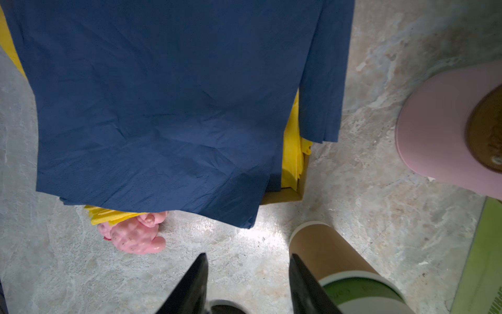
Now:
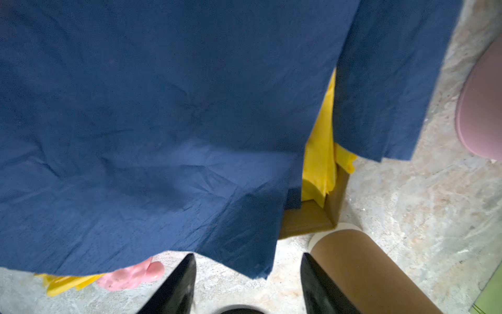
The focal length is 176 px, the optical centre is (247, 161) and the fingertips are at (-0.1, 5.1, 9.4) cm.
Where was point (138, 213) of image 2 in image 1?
[166, 171]
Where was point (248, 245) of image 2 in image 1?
[238, 206]
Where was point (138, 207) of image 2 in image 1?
[168, 167]
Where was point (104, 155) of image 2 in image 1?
[156, 127]
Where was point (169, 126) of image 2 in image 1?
[198, 116]
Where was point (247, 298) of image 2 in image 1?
[232, 293]
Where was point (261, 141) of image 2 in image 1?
[253, 134]
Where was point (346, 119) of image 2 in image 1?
[304, 119]
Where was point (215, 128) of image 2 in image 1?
[226, 122]
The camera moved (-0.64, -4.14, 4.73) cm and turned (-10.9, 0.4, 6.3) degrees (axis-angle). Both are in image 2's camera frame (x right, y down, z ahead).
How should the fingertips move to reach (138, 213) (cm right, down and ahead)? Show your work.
Same point in image 1: (166, 171)
Lens distortion: small
Corrected for the turn = (166, 171) rotated by (10.9, -0.4, -6.3) degrees = (164, 146)
Disparity in y = 146 - 213 = -67 px
Pixels from centre = 146 - 161 = -15 px
Depth = (focal length * move down - pixels from centre * move ahead) / disparity = (176 * (-4.14) - (-15) * 4.73) / (-67) = (-728.64 - (-70.95)) / (-67) = -657.69 / (-67) = 9.8 cm
Right of the camera: about -6.1 cm
Down from the camera: about 2.7 cm
Offset = (right, down, depth) - fingertips = (-6.1, 2.7, 9.8) - (-0.1, 5.1, 9.4) = (-6.0, -2.4, 0.4) cm
Would the fingertips close on that exact spot? no
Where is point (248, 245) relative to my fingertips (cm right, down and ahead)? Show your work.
Same point in image 1: (238, 206)
Lens distortion: small
Corrected for the turn = (238, 206) rotated by (10.9, -0.4, -6.3) degrees = (240, 172)
Disparity in y = 172 - 245 = -73 px
Pixels from centre = 172 - 161 = 11 px
Depth = (focal length * move down - pixels from centre * move ahead) / disparity = (176 * (-4.14) - 11 * 4.73) / (-73) = (-728.64 - 52.03) / (-73) = -780.67 / (-73) = 10.7 cm
Right of the camera: about 0.0 cm
Down from the camera: about 4.8 cm
Offset = (right, down, depth) - fingertips = (0.0, 4.8, 10.7) - (-0.1, 5.1, 9.4) = (0.1, -0.3, 1.3) cm
Would the fingertips close on that exact spot? maybe
